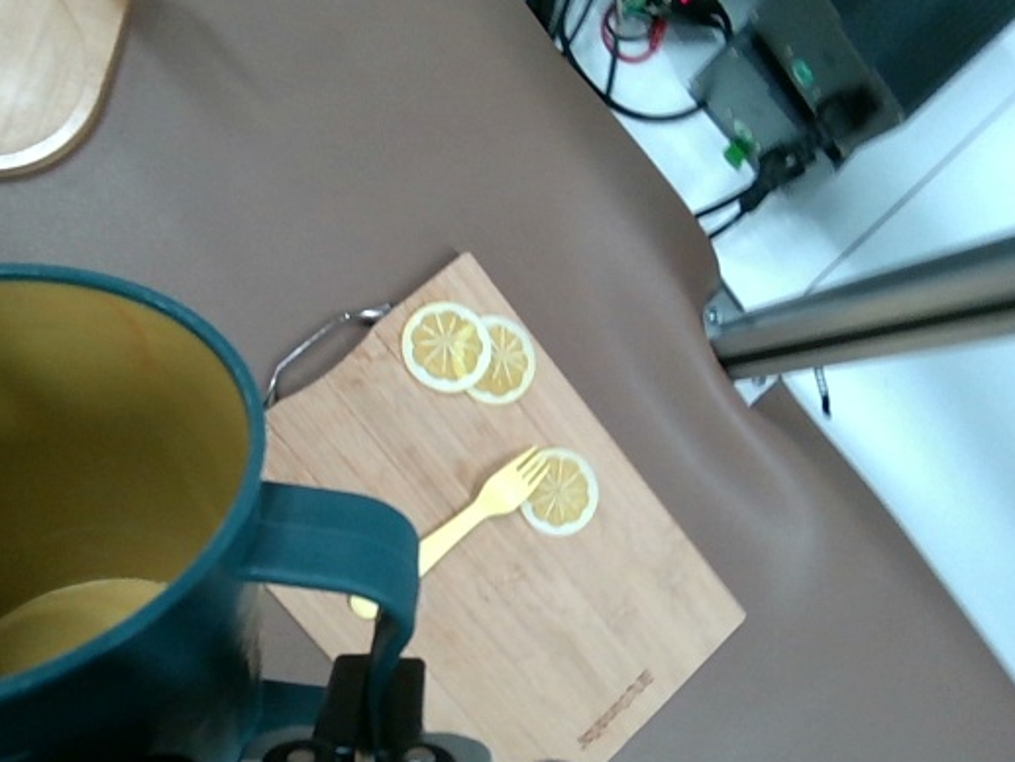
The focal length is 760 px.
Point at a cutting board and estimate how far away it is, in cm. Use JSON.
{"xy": [552, 641], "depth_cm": 51.3}
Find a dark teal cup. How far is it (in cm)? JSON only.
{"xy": [20, 433], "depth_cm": 14.4}
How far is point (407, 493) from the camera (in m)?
0.490
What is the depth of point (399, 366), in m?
0.491
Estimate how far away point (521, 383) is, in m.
0.508
